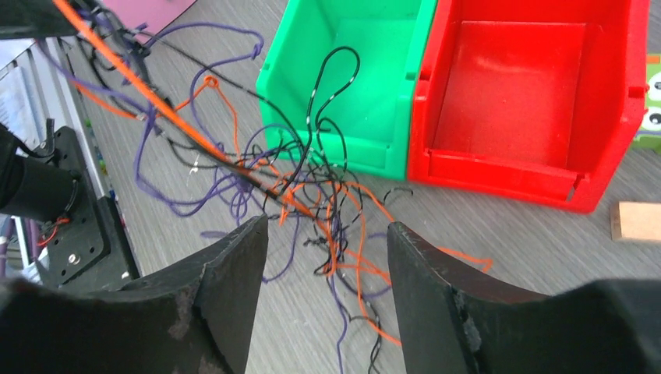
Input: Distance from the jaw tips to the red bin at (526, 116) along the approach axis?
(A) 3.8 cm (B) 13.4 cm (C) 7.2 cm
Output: B
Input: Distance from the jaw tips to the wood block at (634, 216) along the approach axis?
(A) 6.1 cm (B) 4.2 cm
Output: B
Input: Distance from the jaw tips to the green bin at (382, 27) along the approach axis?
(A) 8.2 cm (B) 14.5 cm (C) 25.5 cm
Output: C
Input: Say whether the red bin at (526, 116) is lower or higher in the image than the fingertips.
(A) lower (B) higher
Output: B
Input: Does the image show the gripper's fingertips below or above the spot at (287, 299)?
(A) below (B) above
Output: B
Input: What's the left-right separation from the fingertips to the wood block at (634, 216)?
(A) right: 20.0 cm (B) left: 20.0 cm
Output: A
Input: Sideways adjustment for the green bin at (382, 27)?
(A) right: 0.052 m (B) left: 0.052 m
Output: A
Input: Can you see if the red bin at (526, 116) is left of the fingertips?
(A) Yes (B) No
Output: B
